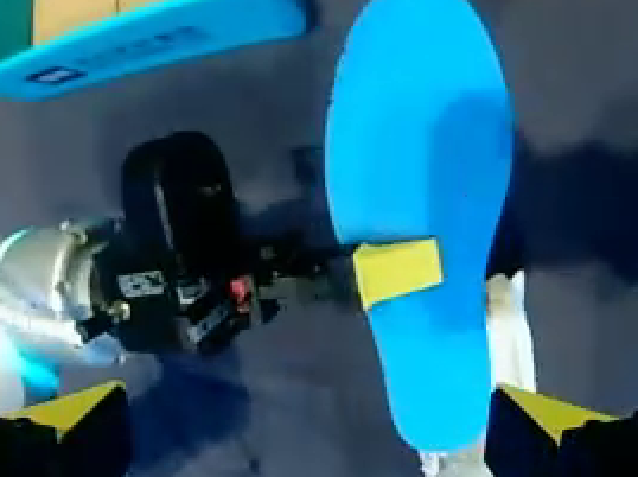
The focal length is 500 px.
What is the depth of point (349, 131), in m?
0.23
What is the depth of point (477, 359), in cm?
24.4
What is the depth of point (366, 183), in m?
0.23
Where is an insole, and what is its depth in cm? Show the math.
Location: (418, 186)
Opposite edges: (330, 218), (501, 218)
Size in the image = 501 − 330 = 171 px
Real size ≈ 8.1 cm
Depth = focal length × real size / size in the image = 500 × 8.1 / 171 = 23.7 cm
